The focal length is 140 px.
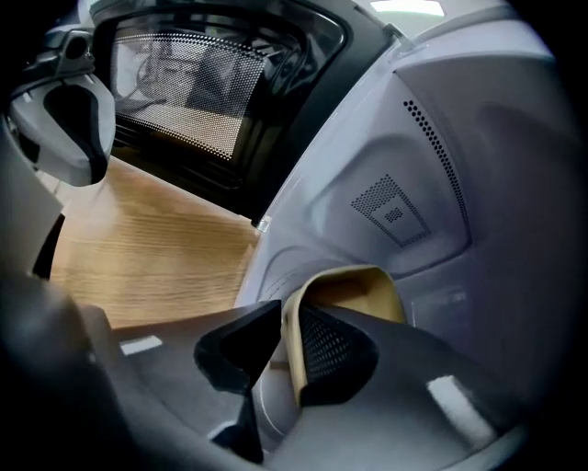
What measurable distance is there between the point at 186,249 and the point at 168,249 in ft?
0.075

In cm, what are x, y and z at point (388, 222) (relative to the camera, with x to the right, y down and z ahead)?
(12.6, -1.3, 16.2)

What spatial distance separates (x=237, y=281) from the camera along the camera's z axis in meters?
0.163

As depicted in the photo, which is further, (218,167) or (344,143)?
(218,167)

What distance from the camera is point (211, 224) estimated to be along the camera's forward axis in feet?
0.578

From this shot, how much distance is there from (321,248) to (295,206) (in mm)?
74

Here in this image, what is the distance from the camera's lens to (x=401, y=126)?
0.207 ft

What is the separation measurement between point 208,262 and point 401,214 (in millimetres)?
249

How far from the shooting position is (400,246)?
0.192m

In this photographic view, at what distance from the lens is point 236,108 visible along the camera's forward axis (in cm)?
9.4

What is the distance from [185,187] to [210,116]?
0.329 ft

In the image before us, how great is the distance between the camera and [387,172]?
11.3 cm

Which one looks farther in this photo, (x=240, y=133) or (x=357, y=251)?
(x=357, y=251)

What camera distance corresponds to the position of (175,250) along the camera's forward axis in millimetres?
138

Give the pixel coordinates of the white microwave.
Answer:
[477, 184]

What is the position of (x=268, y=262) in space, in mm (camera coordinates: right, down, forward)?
(-25, 32, 143)

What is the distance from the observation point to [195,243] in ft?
0.510

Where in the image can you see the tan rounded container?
(354, 288)

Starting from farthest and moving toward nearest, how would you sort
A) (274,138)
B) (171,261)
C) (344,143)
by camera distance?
1. (171,261)
2. (274,138)
3. (344,143)
